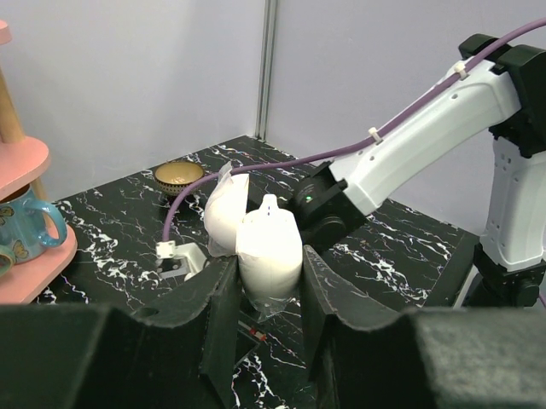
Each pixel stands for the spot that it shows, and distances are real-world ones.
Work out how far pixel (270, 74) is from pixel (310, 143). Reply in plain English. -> I get 9.7 in.
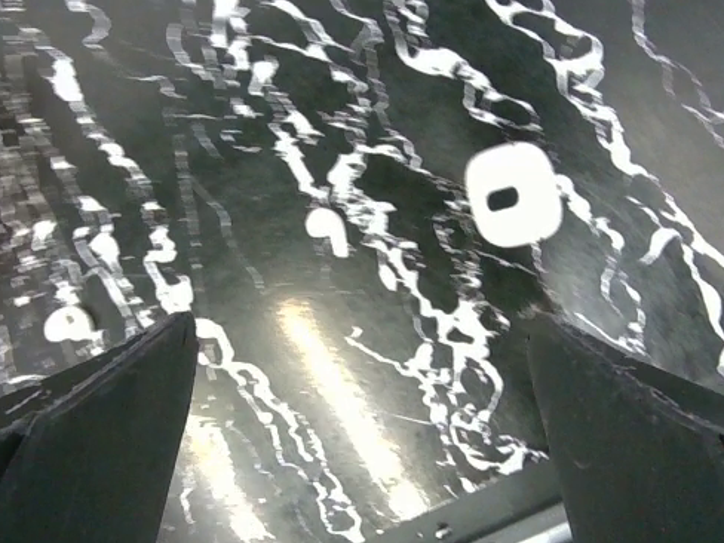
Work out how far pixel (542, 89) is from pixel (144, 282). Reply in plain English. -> I get 10.8 in.
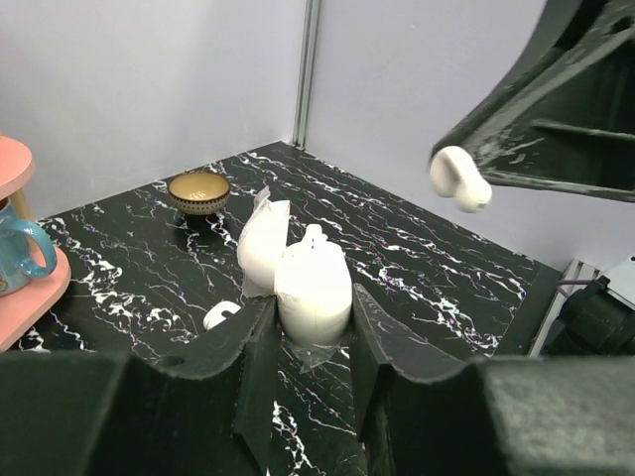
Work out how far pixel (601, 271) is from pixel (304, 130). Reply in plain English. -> I get 30.3 in.
